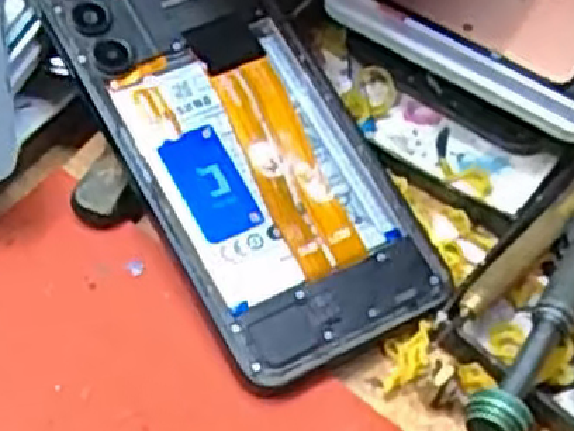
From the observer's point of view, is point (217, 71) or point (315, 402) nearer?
point (315, 402)

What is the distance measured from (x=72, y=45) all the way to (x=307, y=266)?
10.6 centimetres

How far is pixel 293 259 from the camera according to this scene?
342mm

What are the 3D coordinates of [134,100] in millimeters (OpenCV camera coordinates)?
(-50, -38, 352)

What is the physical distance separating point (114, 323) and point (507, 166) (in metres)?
0.146

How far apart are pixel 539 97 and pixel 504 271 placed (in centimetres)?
5.5

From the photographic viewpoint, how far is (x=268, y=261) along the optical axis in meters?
0.340

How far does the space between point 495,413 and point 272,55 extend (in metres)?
0.136

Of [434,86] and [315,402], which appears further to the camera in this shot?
[434,86]

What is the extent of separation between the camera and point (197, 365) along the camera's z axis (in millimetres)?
333

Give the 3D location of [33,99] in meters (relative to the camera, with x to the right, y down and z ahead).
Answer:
(-0.090, -0.041, 0.377)

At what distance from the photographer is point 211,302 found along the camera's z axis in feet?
1.089

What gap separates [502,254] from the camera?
1.147ft

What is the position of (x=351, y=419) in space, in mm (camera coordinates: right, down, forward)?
(18, 60, 328)

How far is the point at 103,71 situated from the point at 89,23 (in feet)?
0.060

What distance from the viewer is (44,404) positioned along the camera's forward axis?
31.9 cm

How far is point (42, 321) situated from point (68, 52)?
0.294 ft

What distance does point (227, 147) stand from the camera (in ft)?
1.161

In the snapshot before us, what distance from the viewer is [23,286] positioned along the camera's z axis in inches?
13.42

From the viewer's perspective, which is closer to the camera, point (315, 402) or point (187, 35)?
point (315, 402)

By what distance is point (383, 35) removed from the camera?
0.368 metres
